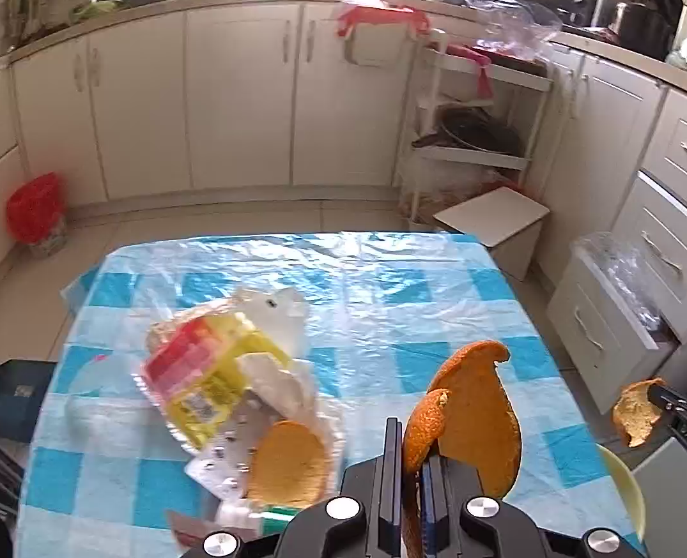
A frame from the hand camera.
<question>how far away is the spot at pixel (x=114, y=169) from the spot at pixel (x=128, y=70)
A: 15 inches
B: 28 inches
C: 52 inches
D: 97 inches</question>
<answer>A</answer>
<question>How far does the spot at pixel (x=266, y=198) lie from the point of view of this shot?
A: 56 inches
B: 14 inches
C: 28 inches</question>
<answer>A</answer>
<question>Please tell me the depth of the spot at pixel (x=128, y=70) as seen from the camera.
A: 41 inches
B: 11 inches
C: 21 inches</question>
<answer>A</answer>
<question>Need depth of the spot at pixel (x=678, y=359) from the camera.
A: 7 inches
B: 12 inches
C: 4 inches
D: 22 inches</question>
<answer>D</answer>
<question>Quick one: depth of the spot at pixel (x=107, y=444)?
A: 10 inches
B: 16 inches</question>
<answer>A</answer>
